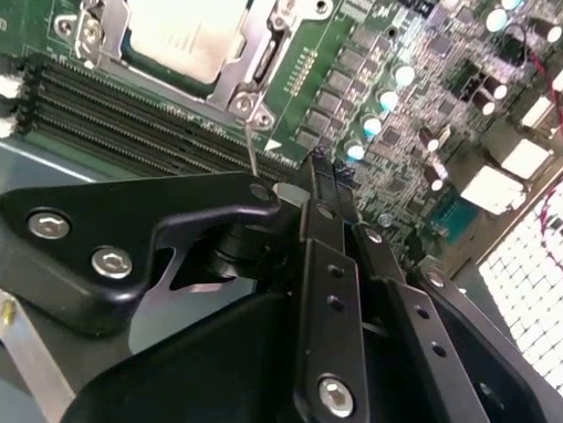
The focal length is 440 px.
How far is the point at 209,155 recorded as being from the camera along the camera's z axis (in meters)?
0.217

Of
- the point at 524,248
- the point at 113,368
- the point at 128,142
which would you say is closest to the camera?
the point at 113,368

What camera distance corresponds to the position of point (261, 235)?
0.355 feet

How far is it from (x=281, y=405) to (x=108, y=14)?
0.174 metres

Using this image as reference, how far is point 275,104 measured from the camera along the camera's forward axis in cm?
20.4

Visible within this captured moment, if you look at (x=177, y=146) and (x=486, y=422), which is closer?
(x=486, y=422)

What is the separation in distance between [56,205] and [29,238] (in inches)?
0.40

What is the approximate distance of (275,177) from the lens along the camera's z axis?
8.76 inches

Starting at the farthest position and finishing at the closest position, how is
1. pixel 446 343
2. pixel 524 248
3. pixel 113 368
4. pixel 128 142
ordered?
pixel 128 142, pixel 524 248, pixel 446 343, pixel 113 368

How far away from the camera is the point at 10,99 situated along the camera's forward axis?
0.191 m

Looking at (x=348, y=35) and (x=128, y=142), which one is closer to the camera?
(x=348, y=35)

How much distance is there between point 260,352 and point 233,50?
14.5cm

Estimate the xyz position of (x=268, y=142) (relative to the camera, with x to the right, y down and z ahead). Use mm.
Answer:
(-6, -34, 214)

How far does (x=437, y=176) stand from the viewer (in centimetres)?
21.2

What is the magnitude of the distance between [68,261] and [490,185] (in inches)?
6.91

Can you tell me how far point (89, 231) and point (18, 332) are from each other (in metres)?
0.019

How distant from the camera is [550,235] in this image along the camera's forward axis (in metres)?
0.173

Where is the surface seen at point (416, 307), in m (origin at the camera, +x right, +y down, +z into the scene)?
(0.029, 0.020, 0.093)

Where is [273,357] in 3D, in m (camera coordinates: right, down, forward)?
(-0.001, 0.024, 0.073)

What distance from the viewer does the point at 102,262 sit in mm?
70

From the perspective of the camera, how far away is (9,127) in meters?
0.196

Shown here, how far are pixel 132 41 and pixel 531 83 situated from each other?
0.175 meters
